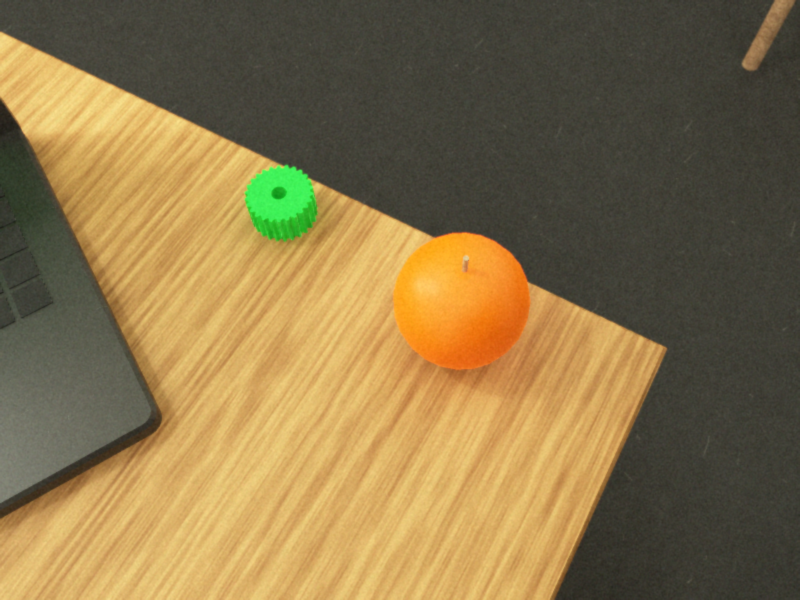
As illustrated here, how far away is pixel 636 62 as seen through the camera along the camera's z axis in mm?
1314

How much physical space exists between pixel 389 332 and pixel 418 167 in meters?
0.887

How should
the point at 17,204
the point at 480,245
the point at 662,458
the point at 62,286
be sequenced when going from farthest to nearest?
the point at 662,458
the point at 17,204
the point at 62,286
the point at 480,245

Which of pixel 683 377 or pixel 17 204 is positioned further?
pixel 683 377

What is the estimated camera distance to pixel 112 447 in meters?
0.329

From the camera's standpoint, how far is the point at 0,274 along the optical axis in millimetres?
370

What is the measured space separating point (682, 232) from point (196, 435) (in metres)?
0.984

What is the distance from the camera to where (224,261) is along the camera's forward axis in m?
0.384

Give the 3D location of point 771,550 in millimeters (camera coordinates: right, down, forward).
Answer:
(472, 318, 930)

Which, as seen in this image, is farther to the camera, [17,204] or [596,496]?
[17,204]

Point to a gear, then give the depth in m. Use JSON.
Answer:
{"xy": [281, 203], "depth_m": 0.377}

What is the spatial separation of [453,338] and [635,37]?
121.4 centimetres

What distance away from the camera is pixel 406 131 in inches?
49.33

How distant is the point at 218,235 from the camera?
15.43 inches

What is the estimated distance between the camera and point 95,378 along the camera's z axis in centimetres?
34.3

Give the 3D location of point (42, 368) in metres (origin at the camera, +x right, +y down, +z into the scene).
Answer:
(-0.169, 0.032, 0.346)

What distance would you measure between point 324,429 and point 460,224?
2.797 feet

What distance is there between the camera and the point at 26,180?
15.61 inches
